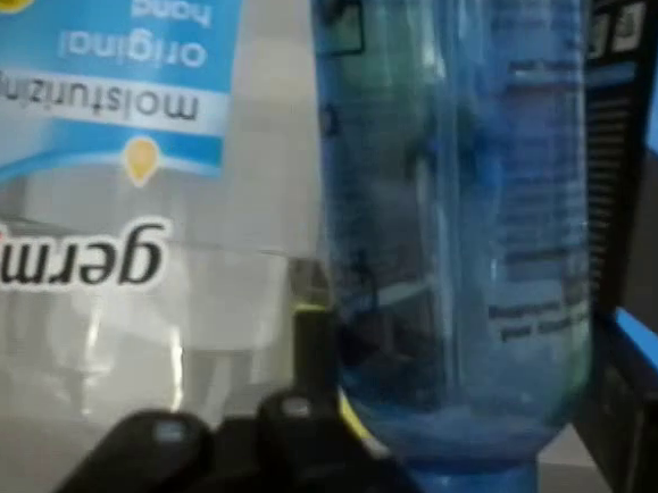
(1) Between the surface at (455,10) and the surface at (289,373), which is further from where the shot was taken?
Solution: the surface at (289,373)
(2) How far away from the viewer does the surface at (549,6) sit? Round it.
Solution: around 13 cm
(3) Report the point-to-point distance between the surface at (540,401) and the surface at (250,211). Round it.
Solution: around 8 cm
